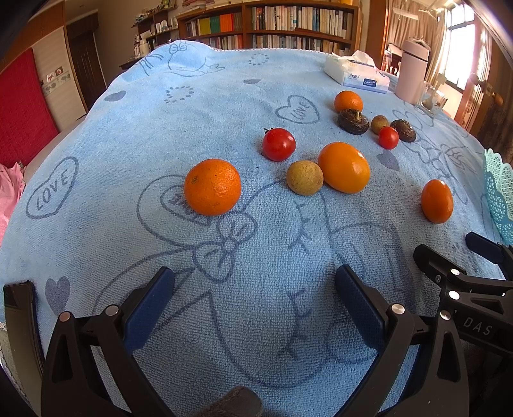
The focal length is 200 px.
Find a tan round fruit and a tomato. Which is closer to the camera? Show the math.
Tan round fruit: at (305, 178), depth ≈ 13.1 cm
Tomato: at (278, 144), depth ≈ 15.4 cm
Comparison: 13.1 < 15.4
Closer to the camera: tan round fruit
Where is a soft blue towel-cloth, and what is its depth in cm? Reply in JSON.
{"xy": [255, 314], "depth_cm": 9.6}
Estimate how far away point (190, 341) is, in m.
0.085
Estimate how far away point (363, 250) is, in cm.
11.8
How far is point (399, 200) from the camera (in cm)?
14.4
